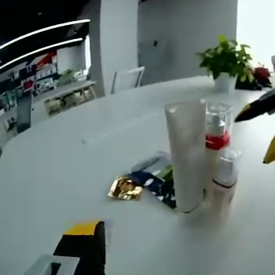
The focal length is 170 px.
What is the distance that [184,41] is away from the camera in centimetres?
237.2

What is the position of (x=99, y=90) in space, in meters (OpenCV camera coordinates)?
(-0.716, -0.813, 2.785)

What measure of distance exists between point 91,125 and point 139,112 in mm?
206

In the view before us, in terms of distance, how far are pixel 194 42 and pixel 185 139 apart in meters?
2.727

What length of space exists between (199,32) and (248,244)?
2.783 meters

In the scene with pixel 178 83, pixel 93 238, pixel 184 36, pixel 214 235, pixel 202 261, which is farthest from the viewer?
pixel 184 36

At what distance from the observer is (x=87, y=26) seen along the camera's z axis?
14.202ft

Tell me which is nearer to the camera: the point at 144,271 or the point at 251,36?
the point at 144,271

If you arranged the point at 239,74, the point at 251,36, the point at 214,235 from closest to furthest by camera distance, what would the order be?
the point at 214,235 → the point at 239,74 → the point at 251,36

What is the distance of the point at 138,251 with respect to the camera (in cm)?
19.9

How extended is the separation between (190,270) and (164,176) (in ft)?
0.628

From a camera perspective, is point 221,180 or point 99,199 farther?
point 99,199

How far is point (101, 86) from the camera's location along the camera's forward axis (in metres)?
2.671

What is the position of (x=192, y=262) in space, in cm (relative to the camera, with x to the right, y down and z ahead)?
(6.0, 16.5, 16.5)

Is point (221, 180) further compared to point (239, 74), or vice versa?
point (239, 74)

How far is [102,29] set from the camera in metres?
2.147

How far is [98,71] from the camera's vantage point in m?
2.587

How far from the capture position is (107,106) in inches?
34.09

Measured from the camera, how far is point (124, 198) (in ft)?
0.969

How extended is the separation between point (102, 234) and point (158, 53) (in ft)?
10.553

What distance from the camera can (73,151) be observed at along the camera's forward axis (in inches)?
19.67

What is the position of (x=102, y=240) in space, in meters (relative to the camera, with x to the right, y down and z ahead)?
(-0.028, 0.064, 0.092)

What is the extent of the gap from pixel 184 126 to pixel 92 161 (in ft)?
1.084
